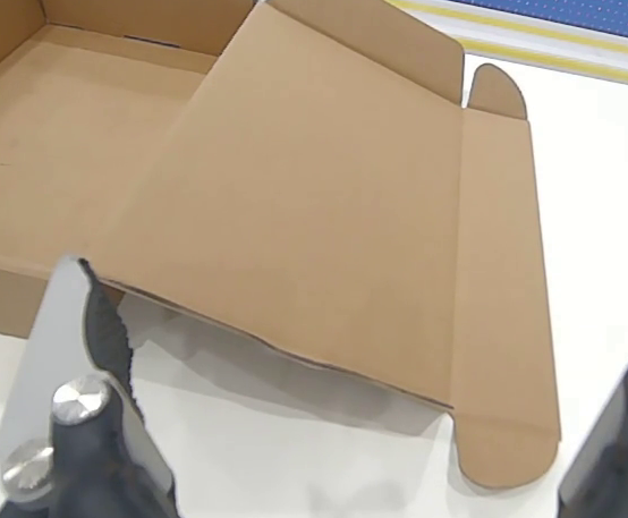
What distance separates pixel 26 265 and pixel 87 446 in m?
0.21

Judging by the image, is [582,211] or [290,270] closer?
[290,270]

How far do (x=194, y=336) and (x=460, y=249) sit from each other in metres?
0.18

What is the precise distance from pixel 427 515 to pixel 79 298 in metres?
0.22

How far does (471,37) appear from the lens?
2222 millimetres

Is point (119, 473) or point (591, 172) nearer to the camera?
point (119, 473)

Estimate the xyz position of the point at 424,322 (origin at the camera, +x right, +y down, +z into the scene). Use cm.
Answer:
(6.6, 3.8, 31.6)

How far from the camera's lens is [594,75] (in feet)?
7.01

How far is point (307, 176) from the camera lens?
0.35m

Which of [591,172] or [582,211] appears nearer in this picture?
[582,211]

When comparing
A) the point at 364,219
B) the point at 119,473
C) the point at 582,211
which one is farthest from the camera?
the point at 582,211

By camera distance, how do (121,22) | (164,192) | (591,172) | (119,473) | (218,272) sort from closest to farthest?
(119,473), (218,272), (164,192), (591,172), (121,22)

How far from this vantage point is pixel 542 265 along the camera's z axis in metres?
0.37

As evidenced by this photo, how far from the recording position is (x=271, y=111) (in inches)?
14.85

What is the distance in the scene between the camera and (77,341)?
0.10m

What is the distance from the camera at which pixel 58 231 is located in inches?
14.40

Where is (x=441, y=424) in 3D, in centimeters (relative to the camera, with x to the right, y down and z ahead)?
(7.1, 9.2, 29.7)

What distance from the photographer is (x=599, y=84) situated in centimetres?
54.2

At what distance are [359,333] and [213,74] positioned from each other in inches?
8.33

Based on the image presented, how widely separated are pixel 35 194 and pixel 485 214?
31.8cm

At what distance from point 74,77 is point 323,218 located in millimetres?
283

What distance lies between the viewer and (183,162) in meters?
0.32

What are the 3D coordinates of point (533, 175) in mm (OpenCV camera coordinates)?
(184, -69, 434)
